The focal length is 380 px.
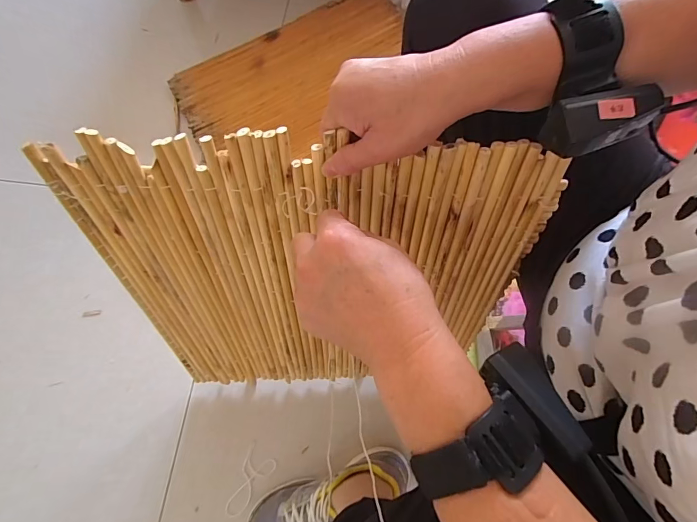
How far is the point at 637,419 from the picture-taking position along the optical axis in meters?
0.24

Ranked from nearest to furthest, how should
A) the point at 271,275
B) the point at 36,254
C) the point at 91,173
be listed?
the point at 91,173 → the point at 271,275 → the point at 36,254

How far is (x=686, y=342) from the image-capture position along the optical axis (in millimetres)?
218

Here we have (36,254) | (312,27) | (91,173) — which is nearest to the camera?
(91,173)

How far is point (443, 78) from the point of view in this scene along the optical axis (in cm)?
24.6

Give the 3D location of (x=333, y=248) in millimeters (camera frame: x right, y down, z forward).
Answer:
(-9, -8, 237)

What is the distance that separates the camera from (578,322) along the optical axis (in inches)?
13.05

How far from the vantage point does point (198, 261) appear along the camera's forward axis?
0.41m

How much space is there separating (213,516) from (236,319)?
0.37 metres

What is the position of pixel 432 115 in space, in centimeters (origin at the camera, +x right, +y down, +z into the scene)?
(5.6, -9.7, 25.4)

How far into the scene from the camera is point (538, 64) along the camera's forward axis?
0.24 meters

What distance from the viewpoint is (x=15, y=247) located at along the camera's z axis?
2.554ft

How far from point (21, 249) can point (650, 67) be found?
1.01 m

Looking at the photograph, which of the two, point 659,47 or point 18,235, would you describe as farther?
point 18,235

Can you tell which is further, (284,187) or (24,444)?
(24,444)

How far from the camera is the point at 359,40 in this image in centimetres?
94.7

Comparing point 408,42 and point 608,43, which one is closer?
point 608,43

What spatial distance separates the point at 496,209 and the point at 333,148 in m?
0.16

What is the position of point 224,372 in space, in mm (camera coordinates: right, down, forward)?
(-208, 188, 643)

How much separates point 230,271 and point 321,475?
1.360 ft

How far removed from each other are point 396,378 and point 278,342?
36.1 cm

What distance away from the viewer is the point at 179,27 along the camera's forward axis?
101.4 centimetres

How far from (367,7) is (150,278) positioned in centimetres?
89.8
